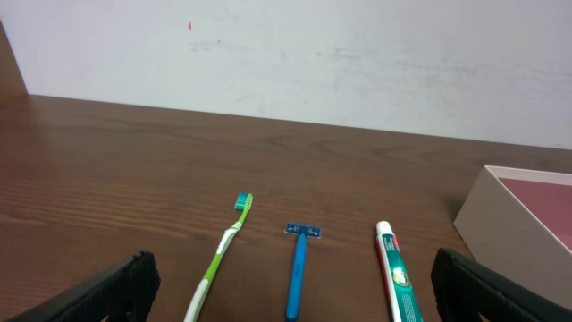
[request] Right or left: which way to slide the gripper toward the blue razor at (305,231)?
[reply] Right.
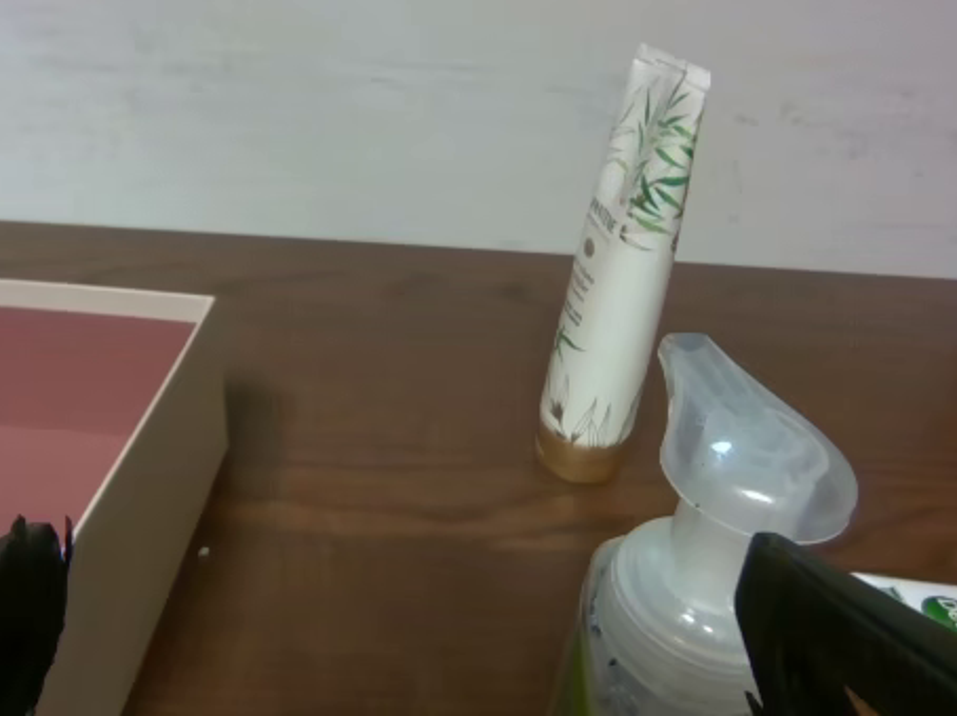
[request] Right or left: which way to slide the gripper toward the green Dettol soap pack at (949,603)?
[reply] Right.
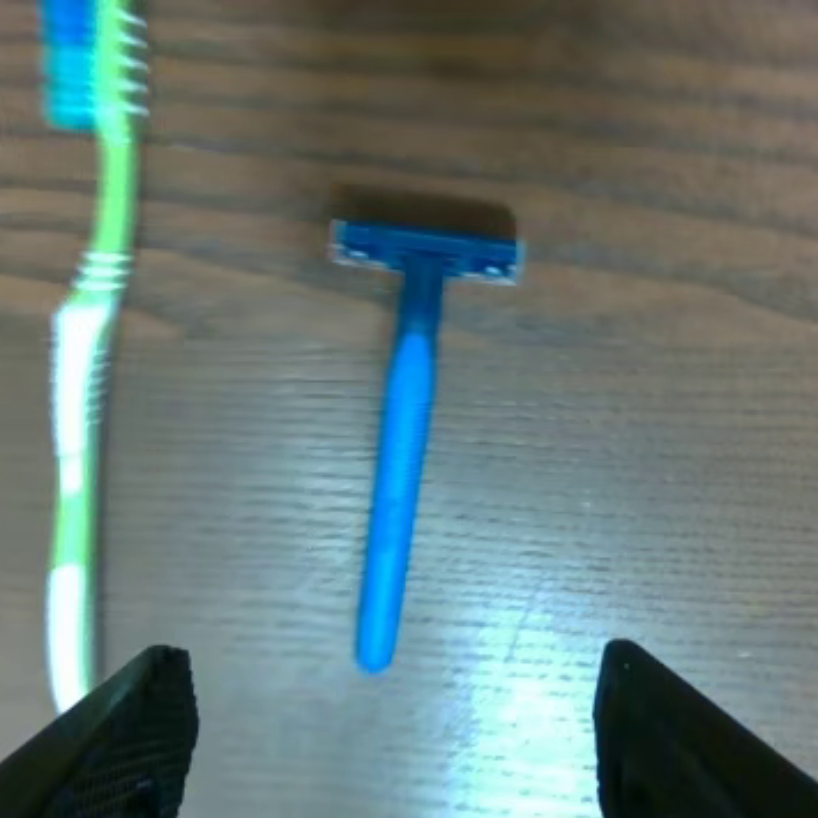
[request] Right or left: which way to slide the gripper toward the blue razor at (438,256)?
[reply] Right.
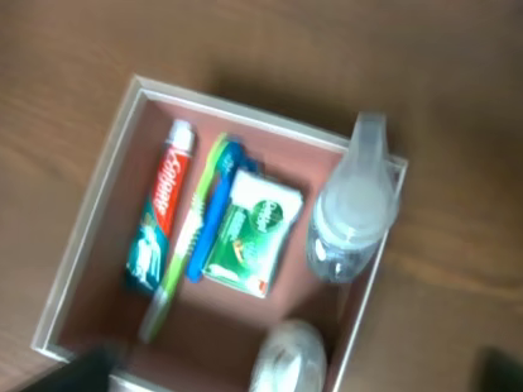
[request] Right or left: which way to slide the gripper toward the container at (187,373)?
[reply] Left.
